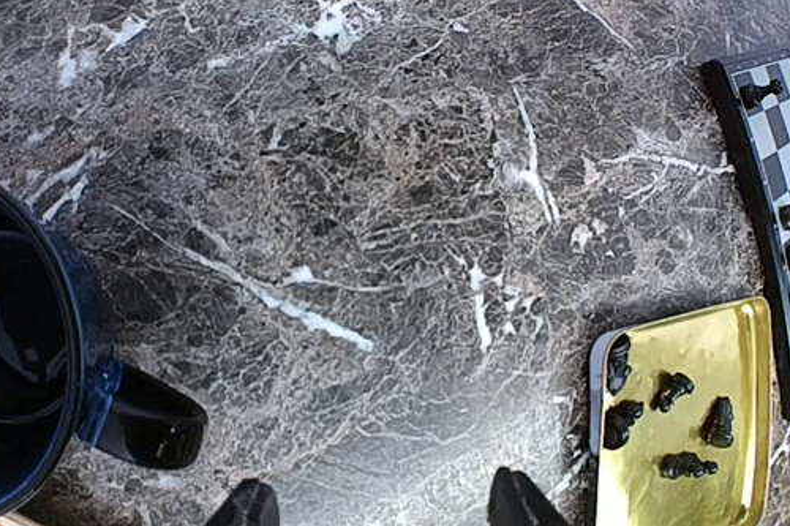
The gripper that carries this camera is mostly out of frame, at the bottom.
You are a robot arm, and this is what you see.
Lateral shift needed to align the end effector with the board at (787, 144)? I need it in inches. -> It's 12.6 inches to the right.
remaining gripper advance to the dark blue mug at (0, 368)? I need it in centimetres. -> 6.3 centimetres forward.
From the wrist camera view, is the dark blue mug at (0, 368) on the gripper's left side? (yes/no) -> Yes
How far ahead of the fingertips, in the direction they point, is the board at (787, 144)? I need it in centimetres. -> 26.6 centimetres.
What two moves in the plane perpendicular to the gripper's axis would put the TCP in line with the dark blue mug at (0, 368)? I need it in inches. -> Shift 5.5 inches to the left and 1.3 inches down.
